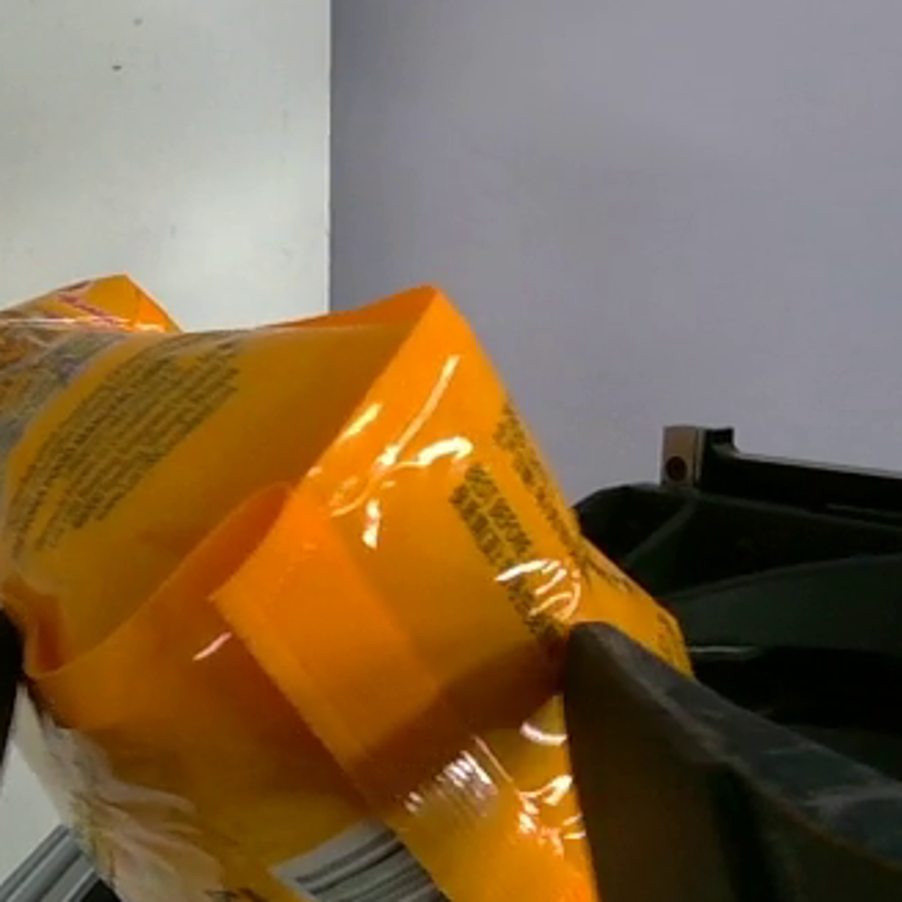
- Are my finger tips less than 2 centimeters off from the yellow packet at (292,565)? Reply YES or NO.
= NO
